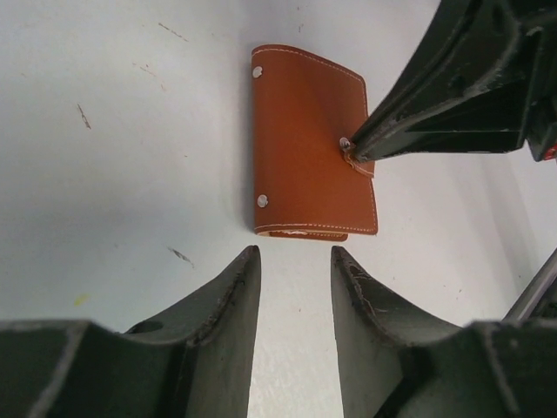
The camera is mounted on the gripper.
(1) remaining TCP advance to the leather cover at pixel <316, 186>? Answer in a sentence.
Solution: The fingertips would draw level with the leather cover at pixel <316, 186> after a forward move of 5.3 cm.
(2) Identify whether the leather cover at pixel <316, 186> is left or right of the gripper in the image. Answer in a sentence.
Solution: The leather cover at pixel <316, 186> is positioned to the gripper's right.
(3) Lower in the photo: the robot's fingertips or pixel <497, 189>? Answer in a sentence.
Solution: The robot's fingertips are lower in the photo.
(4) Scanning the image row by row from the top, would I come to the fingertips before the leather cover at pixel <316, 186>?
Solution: No.
